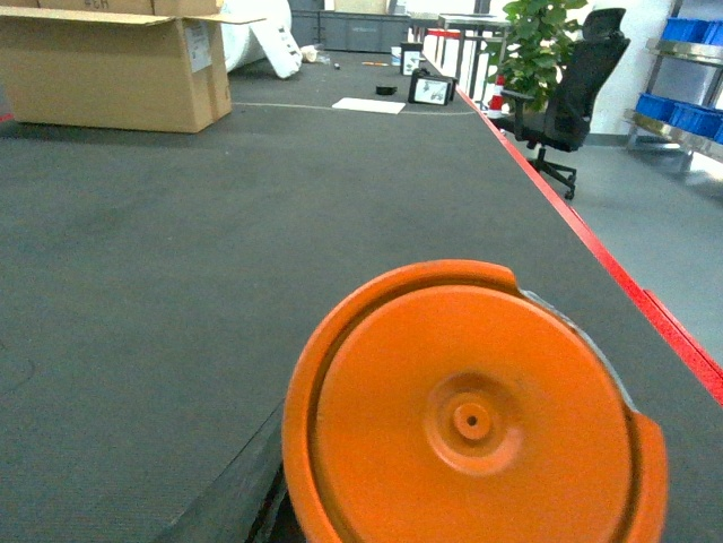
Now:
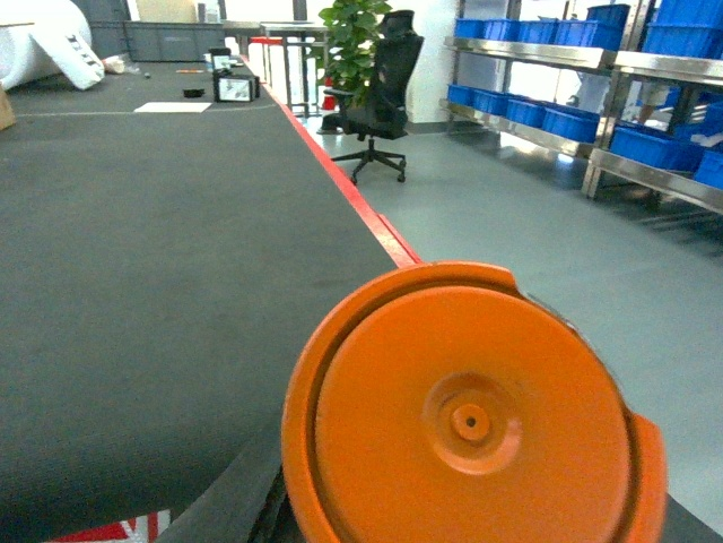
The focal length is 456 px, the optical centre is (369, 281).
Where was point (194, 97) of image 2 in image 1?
[387, 95]
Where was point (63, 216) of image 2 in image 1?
[283, 229]
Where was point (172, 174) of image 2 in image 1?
[381, 189]
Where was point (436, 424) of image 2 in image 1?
moved
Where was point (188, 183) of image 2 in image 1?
[400, 203]
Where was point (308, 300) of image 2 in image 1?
hidden
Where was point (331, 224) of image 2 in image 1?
[580, 290]
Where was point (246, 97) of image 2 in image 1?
[441, 100]
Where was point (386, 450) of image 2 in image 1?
moved
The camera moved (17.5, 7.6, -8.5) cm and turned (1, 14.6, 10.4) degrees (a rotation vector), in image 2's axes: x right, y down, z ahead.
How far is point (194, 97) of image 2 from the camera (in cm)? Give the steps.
Match in image 1: (387, 95)
Lens distortion: small
Corrected for the turn = (387, 95) rotated by (-1, -14.6, -10.4) degrees = (236, 109)
Disparity in x = 236 - 194 = 42 px
Pixels from centre = 236 - 369 = -133 px
Depth = (focal length * move right - pixels from centre * move ahead) / disparity = (456 * 17.5 - (-133) * (-8.5)) / 42 = (7980 - 1130.5) / 42 = 6849.5 / 42 = 163.1 cm
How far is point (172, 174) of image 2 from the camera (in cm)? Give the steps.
Match in image 1: (381, 189)
Lens distortion: small
Corrected for the turn = (381, 189) rotated by (-1, -14.6, -10.4) degrees = (247, 205)
Disparity in x = 247 - 172 = 75 px
Pixels from centre = 247 - 369 = -122 px
Depth = (focal length * move right - pixels from centre * move ahead) / disparity = (456 * 17.5 - (-122) * (-8.5)) / 75 = (7980 - 1037) / 75 = 6943 / 75 = 92.6 cm
